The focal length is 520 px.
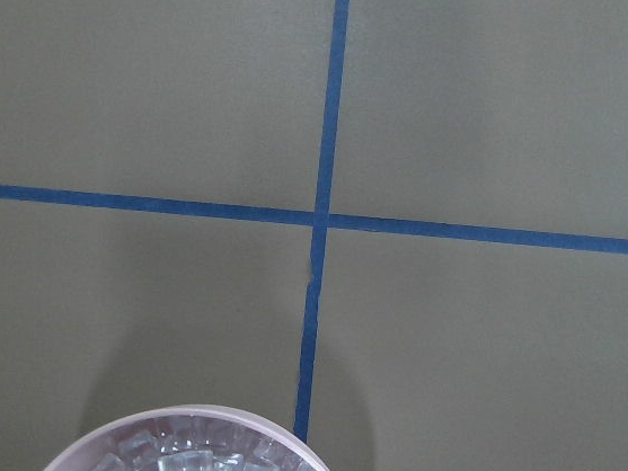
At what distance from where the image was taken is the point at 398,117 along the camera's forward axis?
37.0 centimetres

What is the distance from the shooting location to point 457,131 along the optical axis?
0.368m

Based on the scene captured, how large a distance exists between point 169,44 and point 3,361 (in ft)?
0.844

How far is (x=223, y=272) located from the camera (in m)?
0.368

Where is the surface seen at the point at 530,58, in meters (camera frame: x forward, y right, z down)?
(0.369, 0.152, -0.125)

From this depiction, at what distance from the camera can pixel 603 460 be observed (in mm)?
357

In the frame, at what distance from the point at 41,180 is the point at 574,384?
0.403 meters

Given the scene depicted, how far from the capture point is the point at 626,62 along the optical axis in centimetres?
36.8

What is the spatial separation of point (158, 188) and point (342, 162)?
133 millimetres

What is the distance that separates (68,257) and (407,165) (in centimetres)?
25.1

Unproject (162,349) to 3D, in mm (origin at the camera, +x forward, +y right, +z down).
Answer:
(367, -107, 81)

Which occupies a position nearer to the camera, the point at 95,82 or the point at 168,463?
the point at 168,463

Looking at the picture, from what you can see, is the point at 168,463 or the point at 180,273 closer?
the point at 168,463

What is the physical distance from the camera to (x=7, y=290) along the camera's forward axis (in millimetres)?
371

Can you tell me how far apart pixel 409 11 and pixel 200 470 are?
0.332m

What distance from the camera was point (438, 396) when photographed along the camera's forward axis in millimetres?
361

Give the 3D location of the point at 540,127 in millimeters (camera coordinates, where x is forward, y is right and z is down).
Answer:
(367, 158, -75)

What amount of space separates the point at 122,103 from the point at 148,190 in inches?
2.64

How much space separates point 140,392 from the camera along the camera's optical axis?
365 mm

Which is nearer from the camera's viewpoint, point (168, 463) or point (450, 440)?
point (168, 463)

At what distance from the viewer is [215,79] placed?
375mm
